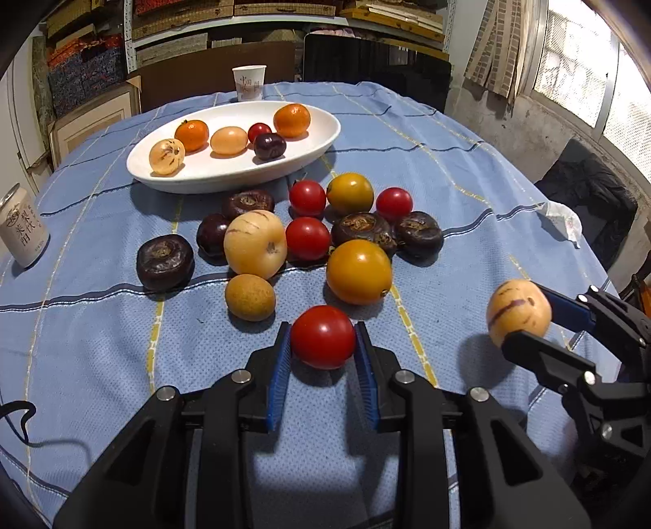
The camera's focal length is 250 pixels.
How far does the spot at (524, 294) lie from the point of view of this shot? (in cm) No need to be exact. 9
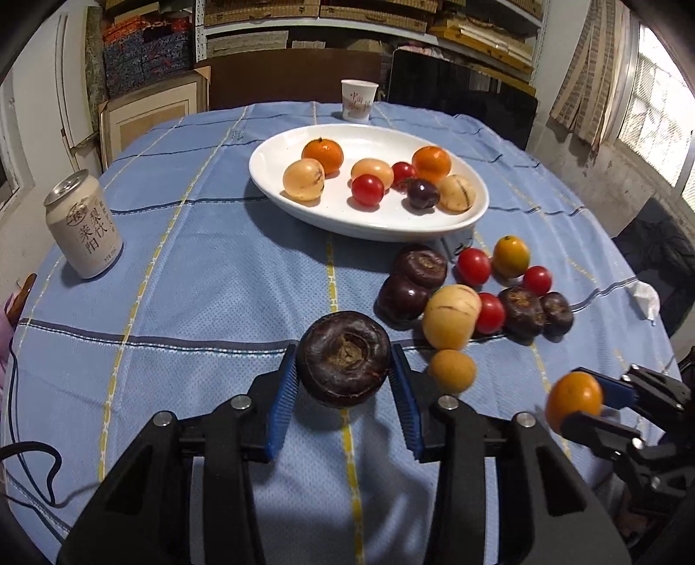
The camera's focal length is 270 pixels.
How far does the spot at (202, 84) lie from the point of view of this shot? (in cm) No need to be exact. 83
